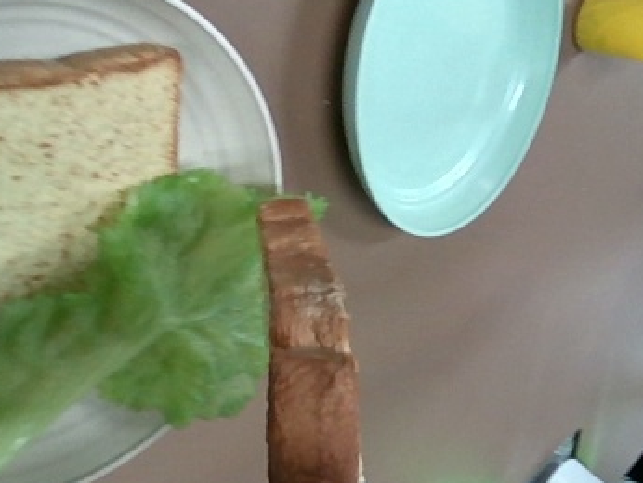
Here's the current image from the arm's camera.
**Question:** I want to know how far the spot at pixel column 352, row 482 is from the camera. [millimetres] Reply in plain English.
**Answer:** Somewhere near 134 mm.

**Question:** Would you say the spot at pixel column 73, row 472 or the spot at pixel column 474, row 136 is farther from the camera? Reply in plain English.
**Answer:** The spot at pixel column 474, row 136 sits farther back.

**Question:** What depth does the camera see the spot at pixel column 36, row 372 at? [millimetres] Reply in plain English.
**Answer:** It's roughly 244 mm from the lens.

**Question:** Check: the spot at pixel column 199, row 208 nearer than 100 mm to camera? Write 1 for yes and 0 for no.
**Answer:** 0

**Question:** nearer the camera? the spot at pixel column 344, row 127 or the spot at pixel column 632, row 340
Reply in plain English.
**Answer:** The closer one is the spot at pixel column 344, row 127.

